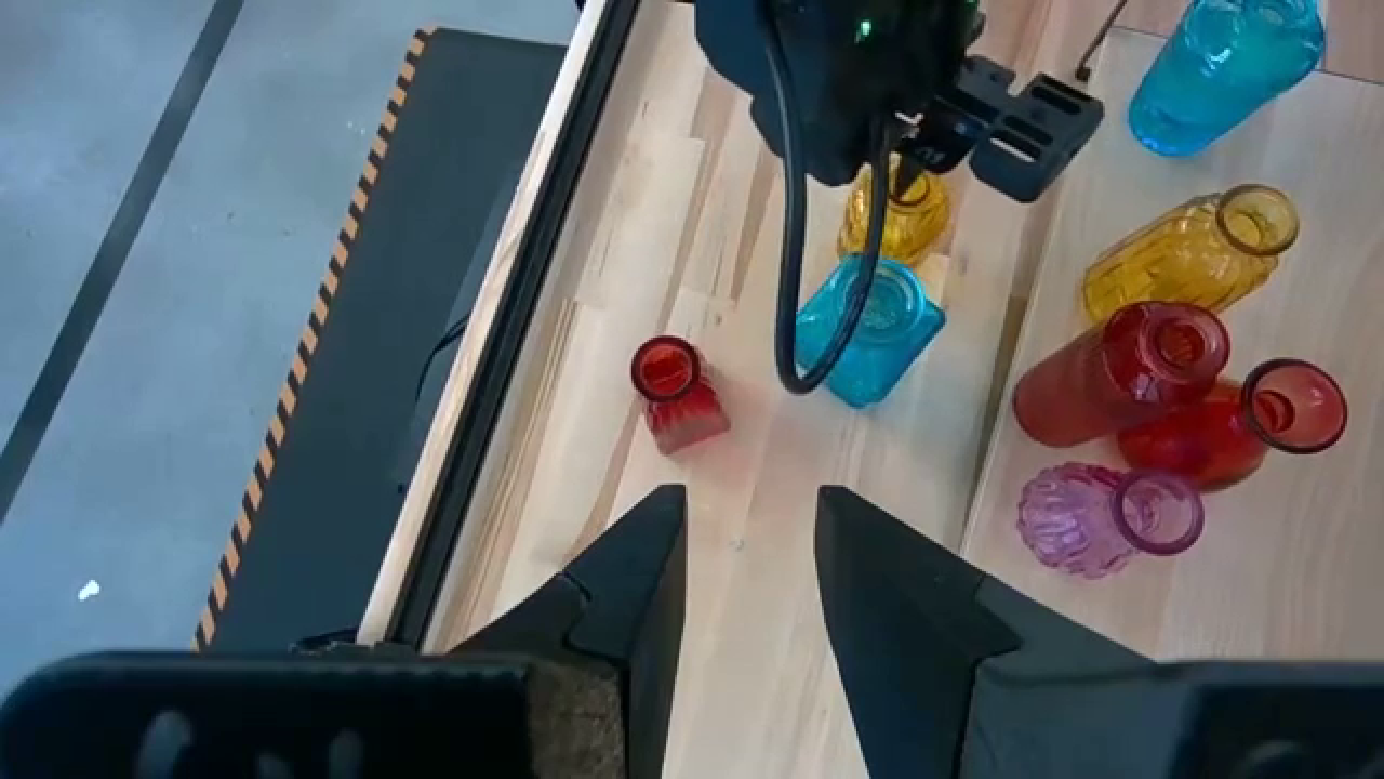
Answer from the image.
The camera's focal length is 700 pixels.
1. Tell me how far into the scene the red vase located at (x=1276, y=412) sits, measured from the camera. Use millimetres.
309mm
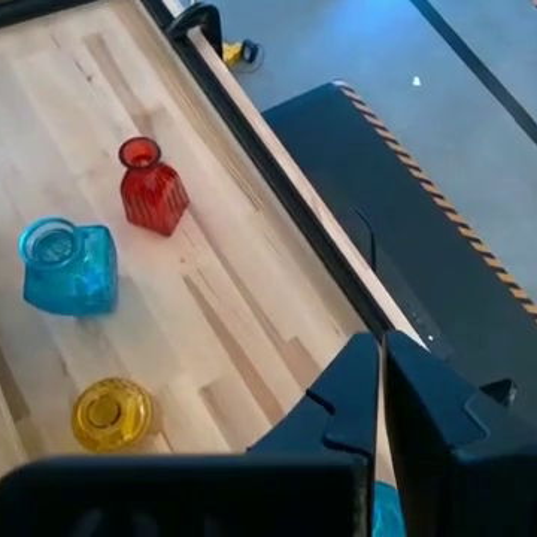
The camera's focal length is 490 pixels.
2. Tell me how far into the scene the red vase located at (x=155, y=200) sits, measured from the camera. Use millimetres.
476mm
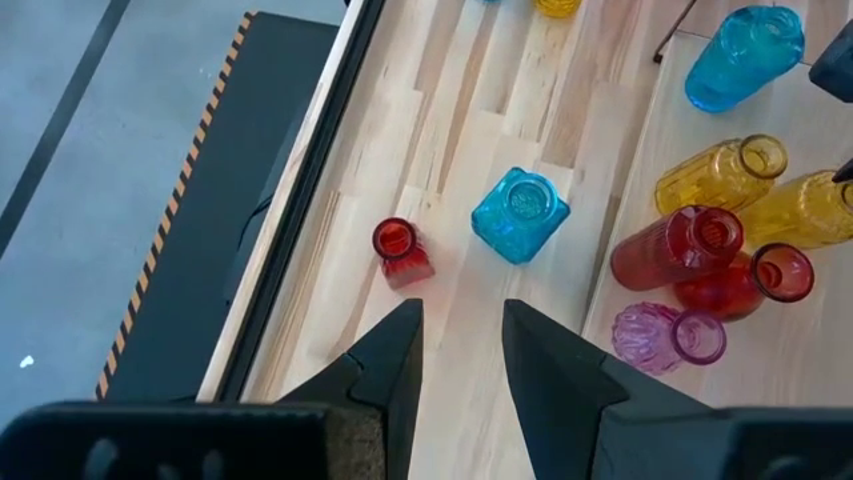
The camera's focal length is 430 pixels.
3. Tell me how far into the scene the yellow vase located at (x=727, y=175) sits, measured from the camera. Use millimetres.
333mm
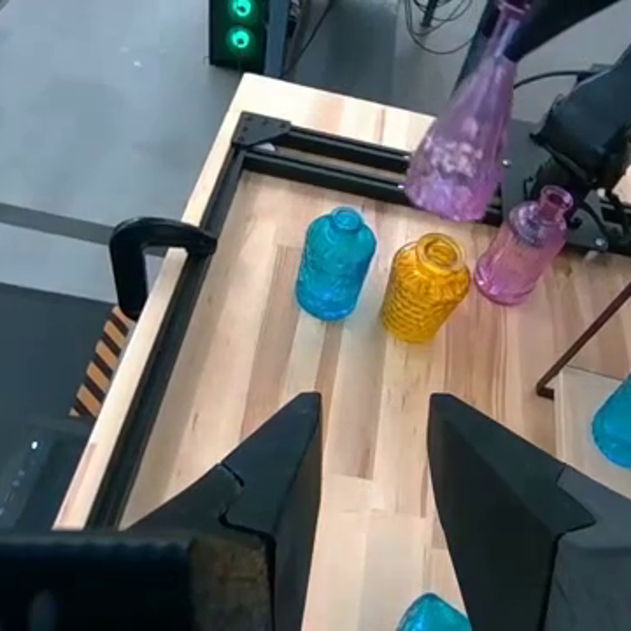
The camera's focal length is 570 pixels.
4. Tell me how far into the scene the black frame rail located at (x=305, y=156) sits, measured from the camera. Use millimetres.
682mm
